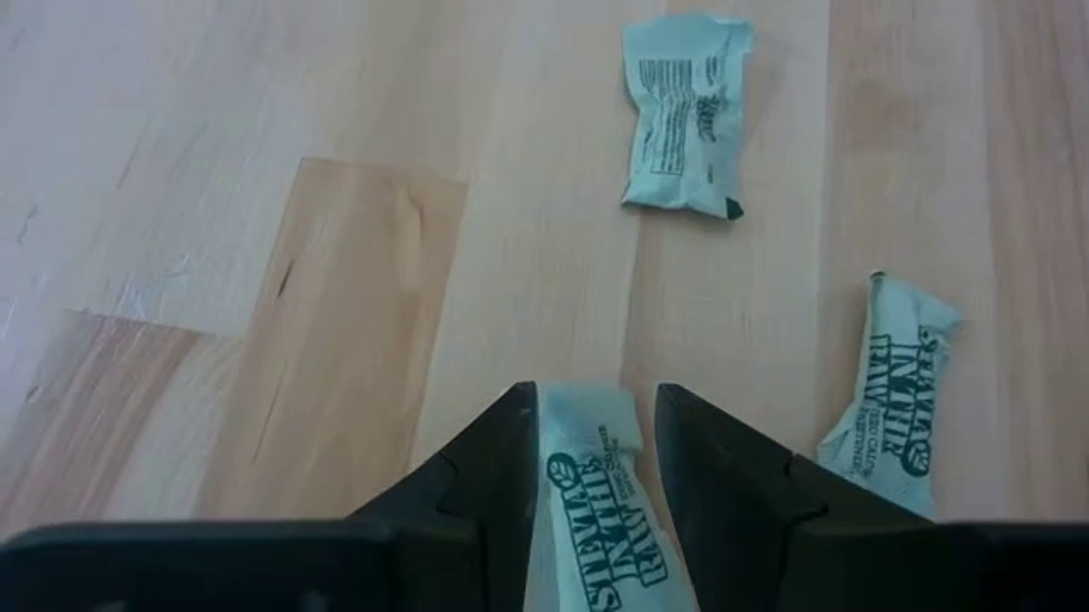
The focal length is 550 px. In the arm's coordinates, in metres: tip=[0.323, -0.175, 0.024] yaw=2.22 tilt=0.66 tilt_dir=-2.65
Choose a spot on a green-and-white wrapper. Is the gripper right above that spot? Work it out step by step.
Green-and-white wrapper: at (599, 521)
Spot straight below the gripper: (589, 414)
Gap right in the picture ≈ 0.001 m
Gap up in the picture ≈ -0.021 m
Picture right, in the arm's axes = (cos(yaw), sin(yaw)) = (cos(2.22), sin(2.22)) = (-0.605, 0.797)
Picture up, in the arm's axes = (-sin(yaw), cos(yaw)) = (-0.797, -0.605)
Move = gap right · picture right + gap up · picture up = 0.001 · (-0.605, 0.797) + (-0.021) · (-0.797, -0.605) = (0.016, 0.014) m
New position = tip + move = (0.323, -0.175) + (0.016, 0.014) = (0.339, -0.161) m
Distance to move = √(0.016² + 0.014²) = 0.021 m
Lined up (within 0.02 m)? 0.021 ≥ 0.02, so no
